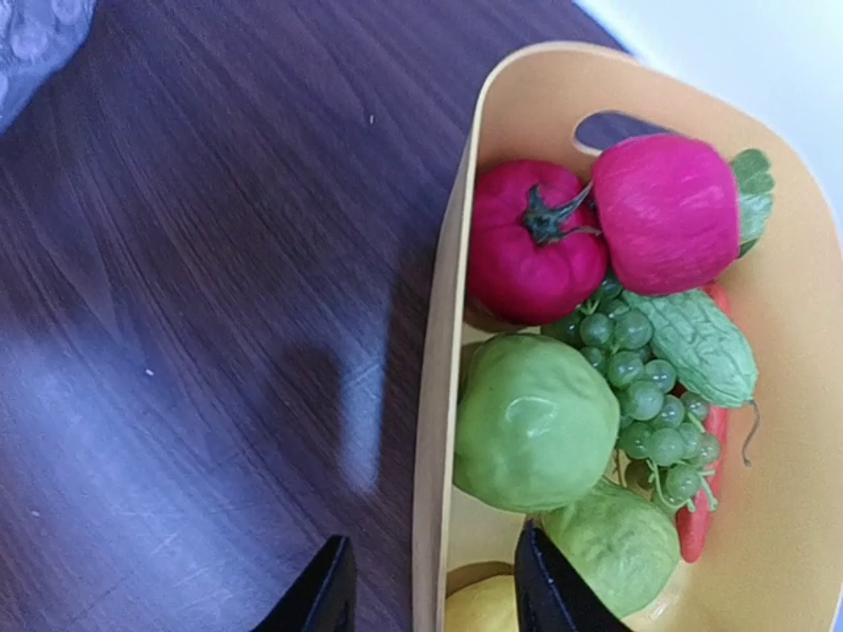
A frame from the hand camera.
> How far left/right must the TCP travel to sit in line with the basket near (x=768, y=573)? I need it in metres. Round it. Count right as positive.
+0.19
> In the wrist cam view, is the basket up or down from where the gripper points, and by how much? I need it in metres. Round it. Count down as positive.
+0.11
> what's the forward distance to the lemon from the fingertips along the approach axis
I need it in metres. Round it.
0.04
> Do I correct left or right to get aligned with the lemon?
right
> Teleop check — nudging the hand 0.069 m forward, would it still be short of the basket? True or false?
false
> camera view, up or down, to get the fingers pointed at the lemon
down
